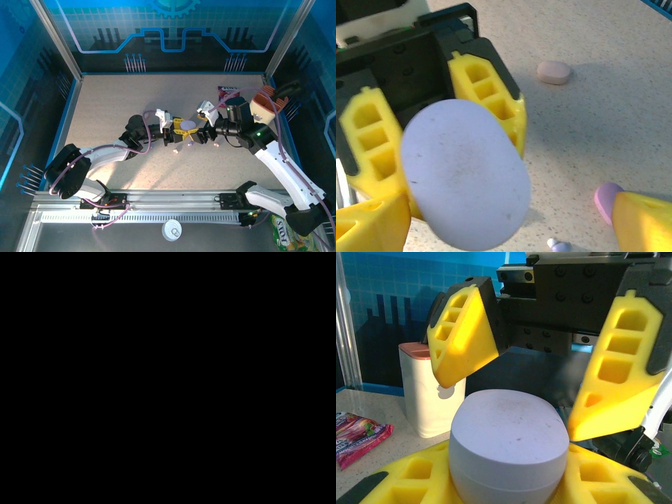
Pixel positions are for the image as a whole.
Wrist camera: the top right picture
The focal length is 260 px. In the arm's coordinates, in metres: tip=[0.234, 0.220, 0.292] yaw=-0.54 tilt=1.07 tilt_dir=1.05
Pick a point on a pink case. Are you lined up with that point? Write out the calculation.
Pink case: at (554, 72)
Where the gripper would land, going straight down: (510, 206)
Gap right in the image ≈ 0.076 m
Gap up in the image ≈ 0.302 m
Image right, in the arm's axes = (cos(yaw), sin(yaw)) = (cos(-0.54), sin(-0.54)) = (0.858, -0.514)
Image up, in the arm's axes = (-sin(yaw), cos(yaw)) = (0.514, 0.858)
Move = gap right · image right + gap up · image up = 0.076 · (0.858, -0.514) + 0.302 · (0.514, 0.858) = (0.220, 0.220) m
Goal = tip + move = (0.234, 0.220) + (0.220, 0.220) = (0.454, 0.440) m
Length of the move = √(0.220² + 0.220²) = 0.311 m
Lined up (within 0.02 m)? 0.311 ≥ 0.02, so no
